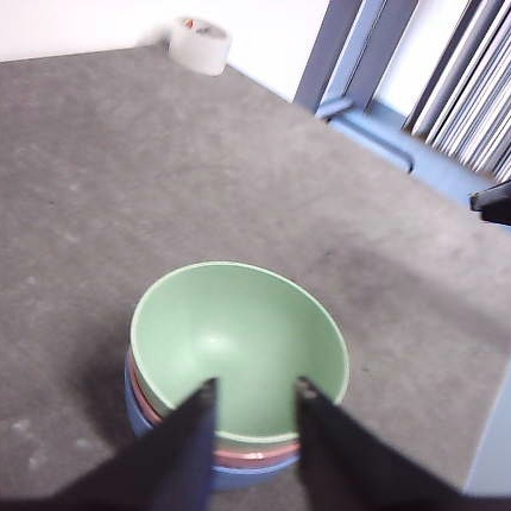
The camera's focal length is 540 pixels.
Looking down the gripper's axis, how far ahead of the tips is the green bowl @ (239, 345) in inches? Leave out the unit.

10.7

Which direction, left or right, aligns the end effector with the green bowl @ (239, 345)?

left

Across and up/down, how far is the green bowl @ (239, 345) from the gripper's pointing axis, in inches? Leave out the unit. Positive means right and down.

[-0.6, 4.9]

